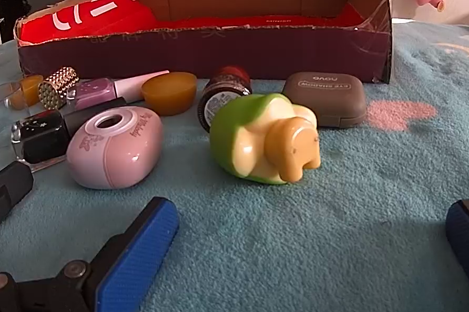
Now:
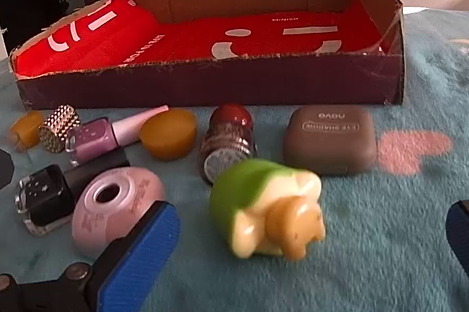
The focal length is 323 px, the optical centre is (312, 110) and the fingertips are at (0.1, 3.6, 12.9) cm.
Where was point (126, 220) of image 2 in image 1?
[126, 142]
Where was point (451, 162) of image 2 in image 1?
[437, 122]
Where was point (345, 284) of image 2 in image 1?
[340, 208]
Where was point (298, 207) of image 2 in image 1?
[297, 127]
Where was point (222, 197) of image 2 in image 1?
[224, 121]
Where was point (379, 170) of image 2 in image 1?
[369, 126]
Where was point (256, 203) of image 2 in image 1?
[257, 120]
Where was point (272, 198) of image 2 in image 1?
[272, 118]
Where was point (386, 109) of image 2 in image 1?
[374, 85]
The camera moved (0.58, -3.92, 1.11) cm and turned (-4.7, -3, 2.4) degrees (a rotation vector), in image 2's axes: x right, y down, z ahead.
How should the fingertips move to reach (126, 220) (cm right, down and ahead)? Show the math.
Same point in image 1: (126, 142)
Lens distortion: too large to triangulate
Depth ~ 11.1 cm
Right of the camera ~ -7.7 cm
Down from the camera ~ 4.5 cm
Offset = (right, down, depth) - fingertips = (-7.7, 4.5, 11.1) - (0.1, 3.6, 12.9) = (-7.8, 0.9, -1.8) cm
Between the fingers? no
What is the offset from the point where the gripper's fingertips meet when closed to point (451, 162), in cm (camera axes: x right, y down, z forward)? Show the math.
Same point in image 1: (437, 122)
Lens distortion: large, but it mostly cancels out here
Without the rotation = (437, 122) rotated by (4.7, 3, -2.4) degrees = (457, 90)
Shift in y = 90 - 162 = -72 px
Pixels from centre = 90 - 110 = -20 px
Depth = (focal length * move down - pixels from centre * move ahead) / shift = (323 * (-3.92) - (-20) * 1.11) / (-72) = (-1266.16 - (-22.2)) / (-72) = -1243.96 / (-72) = 17.3 cm
Right of the camera ~ 8.1 cm
Down from the camera ~ 3.0 cm
Offset = (right, down, depth) - fingertips = (8.1, 3.0, 17.3) - (0.1, 3.6, 12.9) = (8.0, -0.6, 4.4) cm
Between the fingers? no
